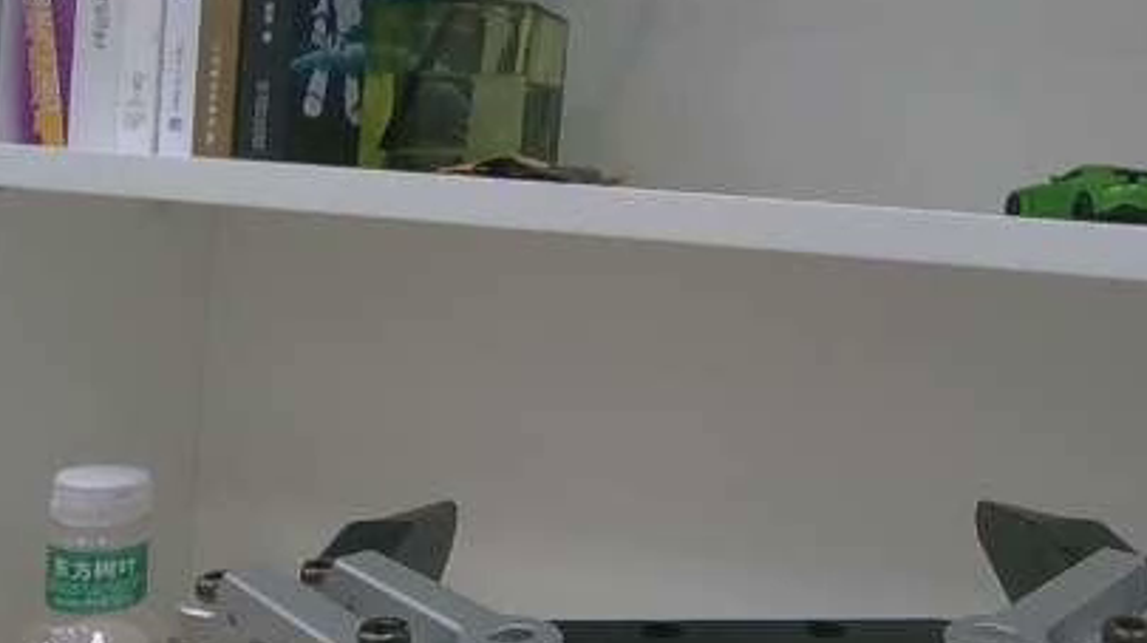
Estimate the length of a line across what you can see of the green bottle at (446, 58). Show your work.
Real size ~ 9.5 cm
Edges: (366, 58), (565, 58)
Size in the image = 565 - 366 = 199 px
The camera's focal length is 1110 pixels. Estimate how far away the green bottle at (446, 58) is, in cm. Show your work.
Depth = focal length * real size / size in the image = 1110 * 9.5 / 199 = 53.0 cm
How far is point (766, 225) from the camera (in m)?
0.387
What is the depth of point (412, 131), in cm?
53.7
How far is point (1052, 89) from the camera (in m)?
0.584
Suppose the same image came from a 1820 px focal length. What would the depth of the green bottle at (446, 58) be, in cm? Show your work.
Depth = focal length * real size / size in the image = 1820 * 9.5 / 199 = 86.9 cm
